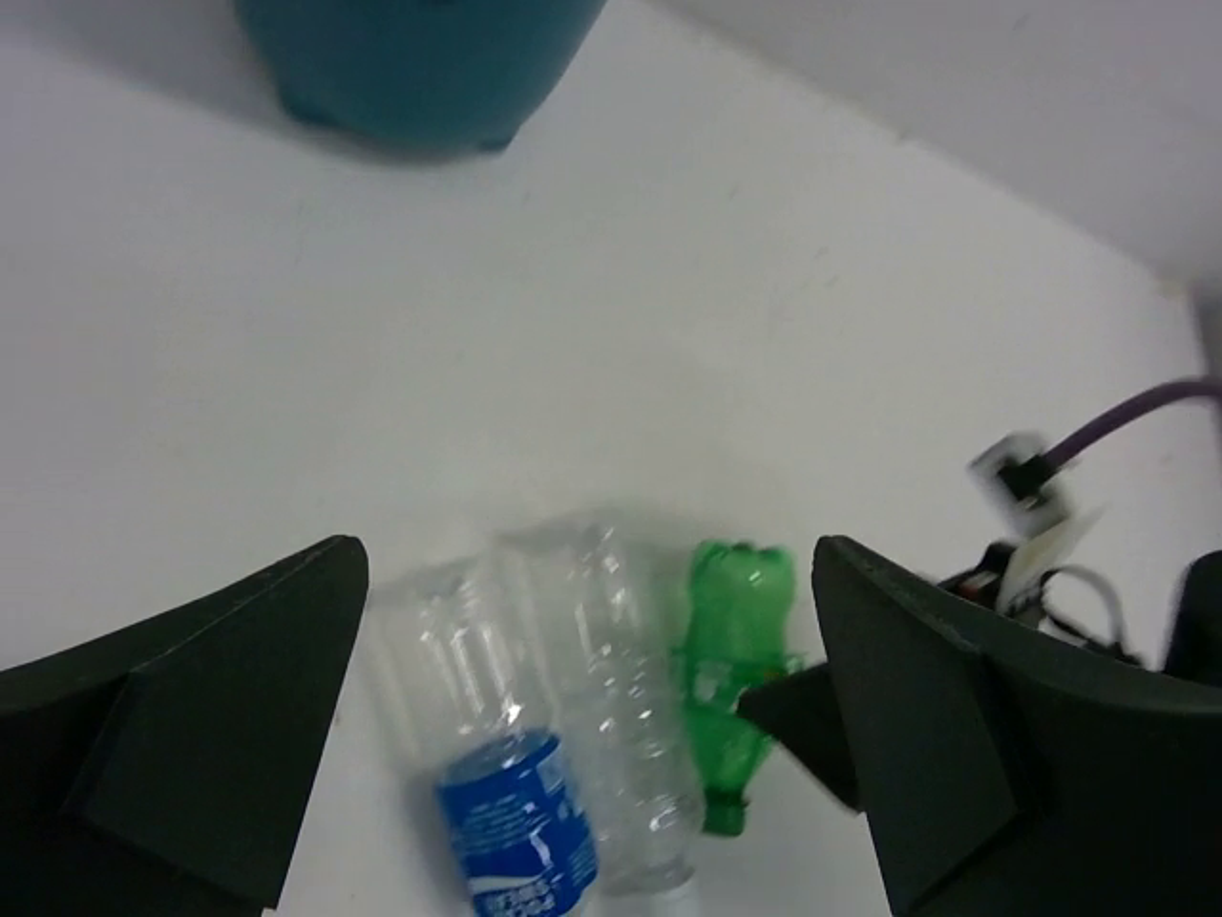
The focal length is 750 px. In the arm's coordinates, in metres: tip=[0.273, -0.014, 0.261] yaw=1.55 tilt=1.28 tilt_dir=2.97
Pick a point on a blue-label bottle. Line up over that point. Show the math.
Blue-label bottle: at (506, 841)
Going straight down, the gripper lands at: (381, 667)
Gap right in the image ~ 0.052 m
Gap up in the image ~ -0.076 m
Image right, in the arm's axes = (cos(yaw), sin(yaw)) = (cos(1.55), sin(1.55)) = (0.021, 1.000)
Image up, in the arm's axes = (-sin(yaw), cos(yaw)) = (-1.000, 0.021)
Move = gap right * image right + gap up * image up = 0.052 * (0.021, 1.000) + (-0.076) * (-1.000, 0.021) = (0.077, 0.050) m
New position = tip + move = (0.273, -0.014) + (0.077, 0.050) = (0.350, 0.036) m
Length of the move = sqrt(0.077**2 + 0.050**2) = 0.092 m
Lined up to begin with (within 0.02 m)? 0.092 >= 0.02, so no
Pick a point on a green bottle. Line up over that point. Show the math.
Green bottle: at (736, 650)
Going straight down, the gripper lands at: (381, 667)
Gap right in the image ~ 0.179 m
Gap up in the image ~ 0.012 m
Image right, in the arm's axes = (cos(yaw), sin(yaw)) = (cos(1.55), sin(1.55)) = (0.021, 1.000)
Image up, in the arm's axes = (-sin(yaw), cos(yaw)) = (-1.000, 0.021)
Move = gap right * image right + gap up * image up = 0.179 * (0.021, 1.000) + 0.012 * (-1.000, 0.021) = (-0.008, 0.179) m
New position = tip + move = (0.273, -0.014) + (-0.008, 0.179) = (0.265, 0.165) m
Length of the move = sqrt((-0.008)**2 + 0.179**2) = 0.179 m
Lined up to begin with (within 0.02 m)? 0.179 >= 0.02, so no
